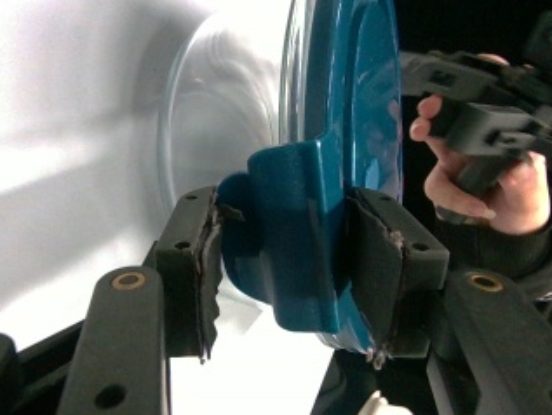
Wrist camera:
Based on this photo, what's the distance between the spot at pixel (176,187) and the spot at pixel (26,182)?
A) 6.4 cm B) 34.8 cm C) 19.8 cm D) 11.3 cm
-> A)
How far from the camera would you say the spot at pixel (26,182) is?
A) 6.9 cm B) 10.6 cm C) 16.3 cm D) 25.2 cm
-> B)
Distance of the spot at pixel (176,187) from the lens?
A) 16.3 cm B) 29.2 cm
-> A)
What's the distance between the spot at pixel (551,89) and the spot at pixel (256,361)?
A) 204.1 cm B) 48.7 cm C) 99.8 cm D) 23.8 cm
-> D)
